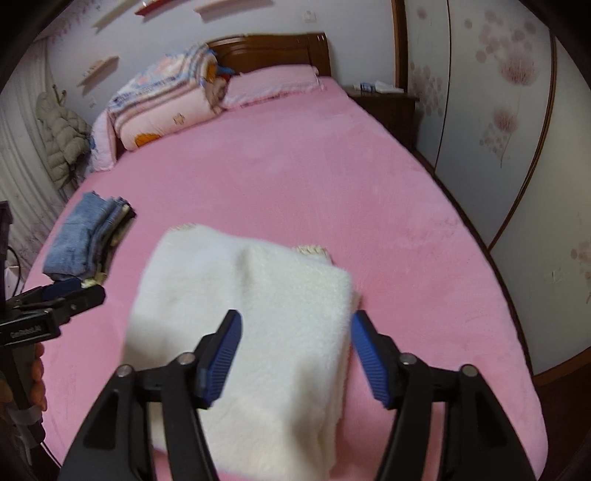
Question: Could you check which is nearer to the camera, the pink-covered bed near (332,178) or pixel (211,243)?
Answer: pixel (211,243)

Question: Distance between pixel (211,243) and pixel (315,218) please
Use cm. Digits only.
Answer: 19

Question: Quick one: depth of pixel (447,191), in cm? Digits only.
Answer: 116

Question: what depth is pixel (436,340) at
Use cm. Digits only.
Answer: 23

